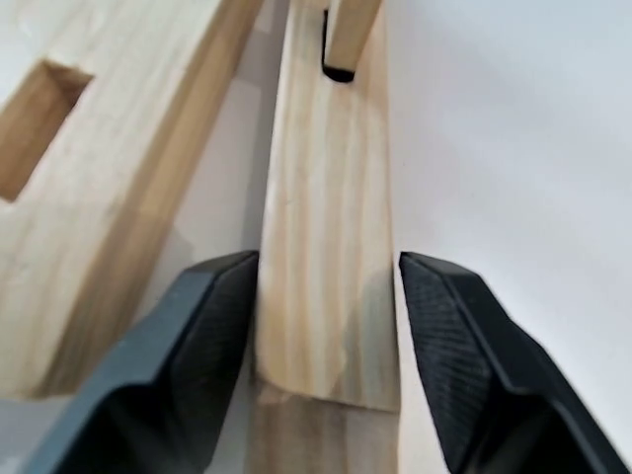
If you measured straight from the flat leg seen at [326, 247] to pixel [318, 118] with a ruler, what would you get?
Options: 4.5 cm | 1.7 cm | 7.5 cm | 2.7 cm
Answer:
4.5 cm
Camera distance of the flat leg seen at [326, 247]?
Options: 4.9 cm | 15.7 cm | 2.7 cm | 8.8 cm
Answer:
8.8 cm
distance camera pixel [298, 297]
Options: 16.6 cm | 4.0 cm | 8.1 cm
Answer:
8.1 cm
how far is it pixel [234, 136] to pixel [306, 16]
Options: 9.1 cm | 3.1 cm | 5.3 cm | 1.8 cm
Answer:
5.3 cm
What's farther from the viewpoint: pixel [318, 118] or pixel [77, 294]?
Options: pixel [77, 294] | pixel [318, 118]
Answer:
pixel [318, 118]
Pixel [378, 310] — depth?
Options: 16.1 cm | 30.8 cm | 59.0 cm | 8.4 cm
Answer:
8.4 cm
